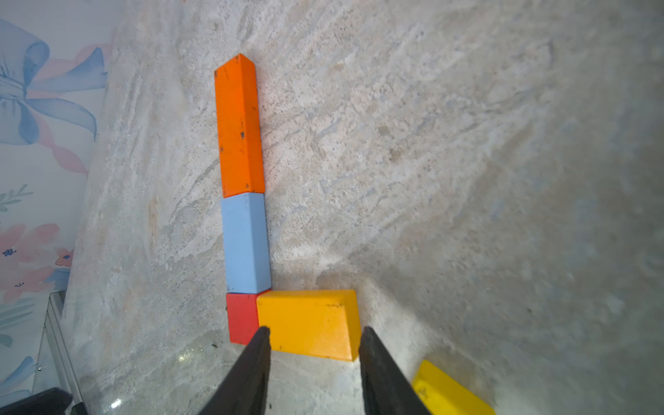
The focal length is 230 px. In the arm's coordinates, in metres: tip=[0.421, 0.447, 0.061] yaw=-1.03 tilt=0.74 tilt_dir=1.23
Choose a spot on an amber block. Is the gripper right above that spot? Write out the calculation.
Amber block: at (308, 324)
Spot straight below the gripper: (341, 321)
Error right in the picture ≈ -0.019 m
Error up in the picture ≈ -0.005 m
Picture right, in the arm's axes = (cos(yaw), sin(yaw)) = (cos(-1.03), sin(-1.03)) = (0.515, -0.857)
Picture up, in the arm's axes = (-sin(yaw), cos(yaw)) = (0.857, 0.515)
Move = error right × picture right + error up × picture up = -0.019 × (0.515, -0.857) + (-0.005) × (0.857, 0.515) = (-0.014, 0.014) m
New position = tip + move = (0.421, 0.447) + (-0.014, 0.014) = (0.407, 0.461) m
Distance to move = √((-0.014)² + 0.014²) = 0.01980 m
Lined up (within 0.02 m)? 0.01980 < 0.02, so yes
